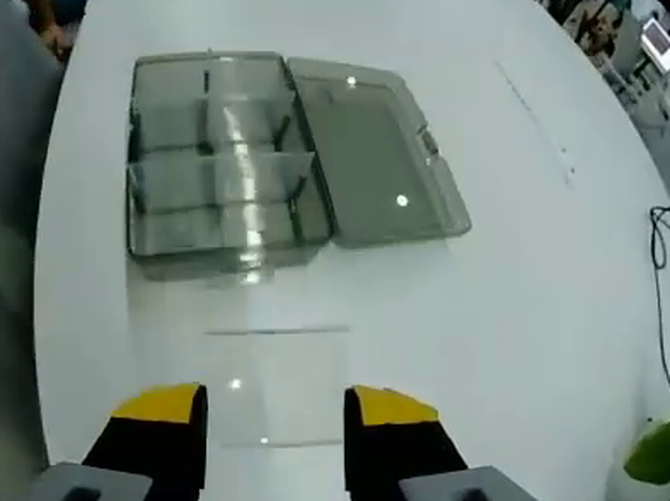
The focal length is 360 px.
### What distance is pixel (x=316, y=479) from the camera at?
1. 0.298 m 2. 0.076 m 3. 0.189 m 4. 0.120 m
3

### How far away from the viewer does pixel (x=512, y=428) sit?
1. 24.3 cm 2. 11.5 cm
1

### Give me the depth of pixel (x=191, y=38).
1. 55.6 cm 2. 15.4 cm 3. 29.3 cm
3

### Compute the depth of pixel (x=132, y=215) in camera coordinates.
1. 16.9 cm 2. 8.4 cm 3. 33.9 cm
1

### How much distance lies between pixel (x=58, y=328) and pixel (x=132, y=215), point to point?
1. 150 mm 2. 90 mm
2

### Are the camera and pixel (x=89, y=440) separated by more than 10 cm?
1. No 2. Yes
2

